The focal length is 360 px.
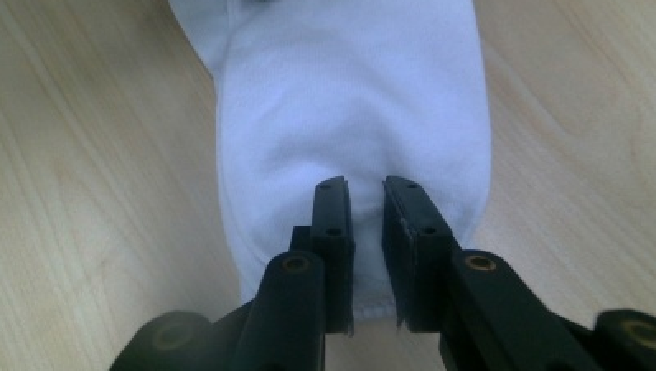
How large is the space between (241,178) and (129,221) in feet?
0.18

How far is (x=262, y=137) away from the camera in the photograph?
0.360ft

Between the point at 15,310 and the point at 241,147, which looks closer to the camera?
the point at 241,147

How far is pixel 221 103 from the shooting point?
11.6 centimetres

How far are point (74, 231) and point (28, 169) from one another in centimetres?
3.4

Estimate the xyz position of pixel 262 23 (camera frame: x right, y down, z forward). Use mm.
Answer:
(-22, -55, 123)

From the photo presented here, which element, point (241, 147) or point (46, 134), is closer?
point (241, 147)

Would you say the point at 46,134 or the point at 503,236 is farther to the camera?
the point at 46,134

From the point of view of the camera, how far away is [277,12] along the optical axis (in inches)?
4.86

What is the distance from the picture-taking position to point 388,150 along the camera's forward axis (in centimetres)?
10.6

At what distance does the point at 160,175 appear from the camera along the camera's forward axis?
0.443ft

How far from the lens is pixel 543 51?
0.13 meters

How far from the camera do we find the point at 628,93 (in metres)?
0.12

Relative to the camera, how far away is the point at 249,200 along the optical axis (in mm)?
109

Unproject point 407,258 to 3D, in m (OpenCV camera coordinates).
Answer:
(0.016, 0.014, 0.071)

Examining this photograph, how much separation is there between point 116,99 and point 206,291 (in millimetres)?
84

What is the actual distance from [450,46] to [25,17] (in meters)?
0.17

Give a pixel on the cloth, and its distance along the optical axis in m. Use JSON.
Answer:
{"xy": [348, 88], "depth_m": 0.108}
